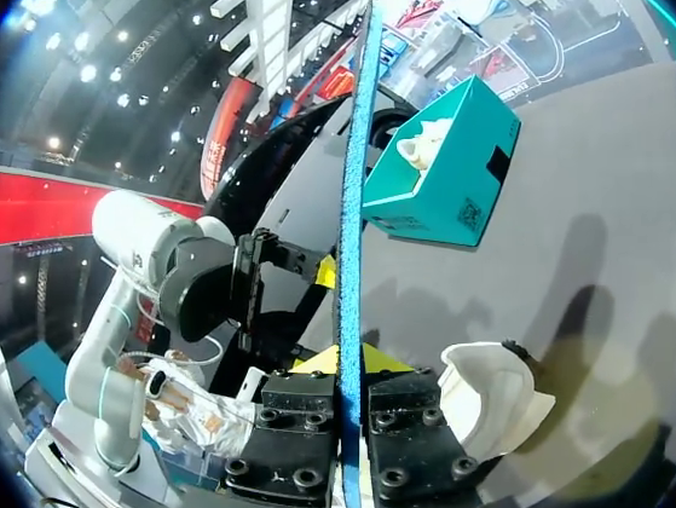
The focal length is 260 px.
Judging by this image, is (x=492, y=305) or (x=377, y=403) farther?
(x=492, y=305)

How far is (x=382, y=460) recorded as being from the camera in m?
0.051

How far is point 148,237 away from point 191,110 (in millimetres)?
6387

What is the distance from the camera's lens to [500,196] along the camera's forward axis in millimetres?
365

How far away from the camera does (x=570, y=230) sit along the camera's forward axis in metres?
0.210

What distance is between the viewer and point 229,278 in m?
0.224

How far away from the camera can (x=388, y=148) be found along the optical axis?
0.685 metres

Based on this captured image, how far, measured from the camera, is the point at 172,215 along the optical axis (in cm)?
24.6

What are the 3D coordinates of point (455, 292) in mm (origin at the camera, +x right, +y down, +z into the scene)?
(182, 60, 368)

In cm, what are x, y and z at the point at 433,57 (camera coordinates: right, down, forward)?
(217.4, -464.1, 440.8)

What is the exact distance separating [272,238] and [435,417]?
18.8cm

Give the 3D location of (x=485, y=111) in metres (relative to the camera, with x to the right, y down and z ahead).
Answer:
(0.258, -0.254, 0.348)

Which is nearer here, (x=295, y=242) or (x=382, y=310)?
(x=382, y=310)

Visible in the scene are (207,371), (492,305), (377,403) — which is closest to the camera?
(377,403)

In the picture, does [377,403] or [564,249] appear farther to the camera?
[564,249]

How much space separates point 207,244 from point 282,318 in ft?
8.378

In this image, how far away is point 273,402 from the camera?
0.071 meters

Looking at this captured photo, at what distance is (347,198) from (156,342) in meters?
3.371

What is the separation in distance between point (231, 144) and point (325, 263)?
20.229ft

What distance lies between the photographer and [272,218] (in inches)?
98.92

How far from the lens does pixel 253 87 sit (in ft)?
16.636

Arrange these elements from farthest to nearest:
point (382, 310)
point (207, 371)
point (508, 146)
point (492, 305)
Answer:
point (207, 371)
point (382, 310)
point (508, 146)
point (492, 305)

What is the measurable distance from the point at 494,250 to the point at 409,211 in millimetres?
153
